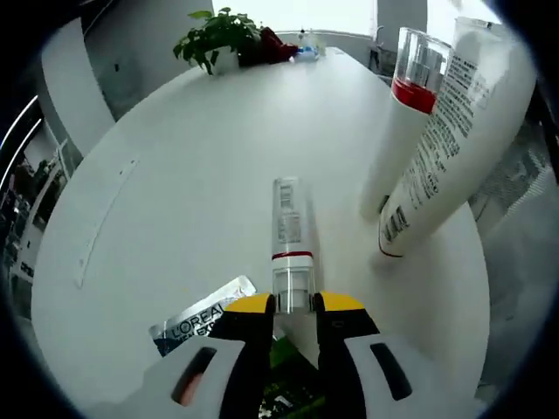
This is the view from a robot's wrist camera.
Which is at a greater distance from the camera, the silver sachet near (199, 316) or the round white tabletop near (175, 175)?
the round white tabletop
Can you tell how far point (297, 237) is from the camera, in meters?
0.139 metres
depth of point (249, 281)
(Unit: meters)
0.147 metres
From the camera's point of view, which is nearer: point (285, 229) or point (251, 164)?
point (285, 229)
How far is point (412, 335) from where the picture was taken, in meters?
0.102 metres
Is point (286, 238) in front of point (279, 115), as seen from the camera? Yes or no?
yes
